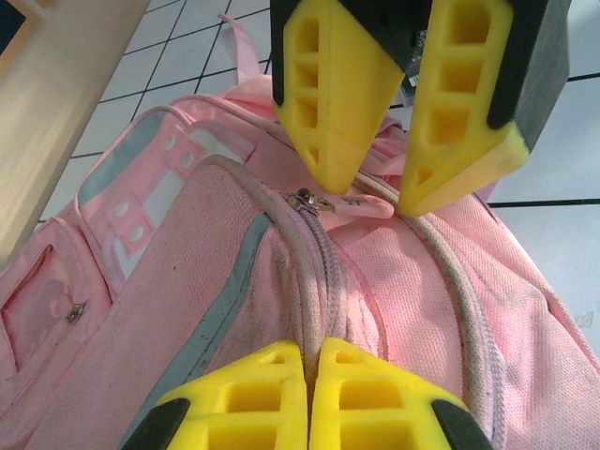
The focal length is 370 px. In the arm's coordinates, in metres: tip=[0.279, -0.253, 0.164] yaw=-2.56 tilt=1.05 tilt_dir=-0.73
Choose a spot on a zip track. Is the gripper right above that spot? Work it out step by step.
Zip track: pixel (327, 267)
Where the gripper would land: (410, 408)
Offset right in the image ≈ 0.006 m (measured parallel to the ground, though from here the point appears left of the landing spot)
Offset up in the image ≈ 0.026 m
Image right, in the arm's axes = (cos(yaw), sin(yaw)) = (cos(-2.56), sin(-2.56)) = (-0.836, -0.549)
Image up, in the arm's axes = (-sin(yaw), cos(yaw)) = (0.549, -0.836)
Move = offset right · image right + offset up · image up = 0.006 · (-0.836, -0.549) + 0.026 · (0.549, -0.836) = (0.009, -0.025) m
New position = tip + move = (0.279, -0.253) + (0.009, -0.025) = (0.288, -0.278) m
Distance to move = √(0.009² + (-0.025)²) = 0.027 m
Lined up (within 0.02 m)? 0.027 ≥ 0.02, so no
